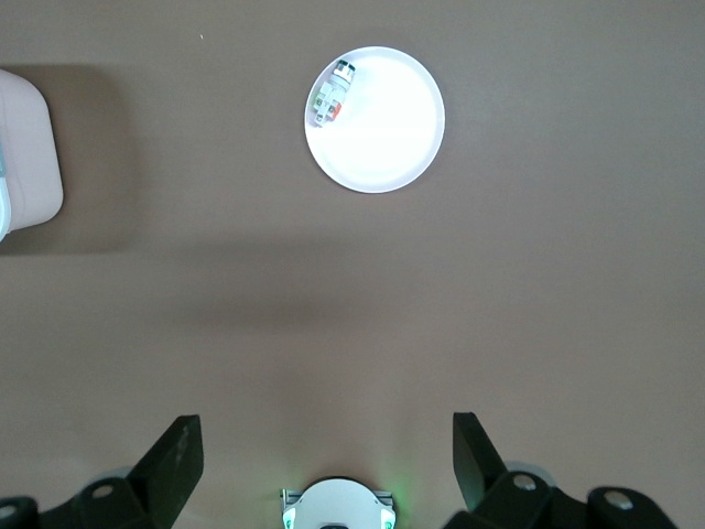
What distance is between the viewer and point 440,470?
697mm

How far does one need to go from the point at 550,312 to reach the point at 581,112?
283mm

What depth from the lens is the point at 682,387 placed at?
0.654 meters

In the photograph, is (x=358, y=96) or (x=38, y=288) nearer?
(x=358, y=96)

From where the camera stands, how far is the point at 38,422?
693 millimetres

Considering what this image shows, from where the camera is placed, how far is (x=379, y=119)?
57.6 centimetres

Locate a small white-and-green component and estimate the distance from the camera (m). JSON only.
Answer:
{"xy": [332, 94], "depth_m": 0.540}

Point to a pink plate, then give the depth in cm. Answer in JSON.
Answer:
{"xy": [386, 132], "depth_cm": 57.9}

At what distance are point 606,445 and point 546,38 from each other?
619 mm

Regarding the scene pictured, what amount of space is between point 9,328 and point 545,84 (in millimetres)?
868

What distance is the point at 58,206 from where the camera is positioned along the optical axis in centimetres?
59.6

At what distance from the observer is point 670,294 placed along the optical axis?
24.49 inches

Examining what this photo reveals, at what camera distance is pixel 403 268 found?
0.623 metres

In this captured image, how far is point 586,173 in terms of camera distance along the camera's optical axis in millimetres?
587

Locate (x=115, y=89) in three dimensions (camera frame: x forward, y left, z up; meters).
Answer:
(0.578, 0.328, 0.242)

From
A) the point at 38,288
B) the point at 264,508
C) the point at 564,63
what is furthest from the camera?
the point at 264,508

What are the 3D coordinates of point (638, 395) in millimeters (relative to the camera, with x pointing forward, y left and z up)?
(658, -442, -201)

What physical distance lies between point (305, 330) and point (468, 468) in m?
0.532

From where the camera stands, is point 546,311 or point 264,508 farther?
point 264,508
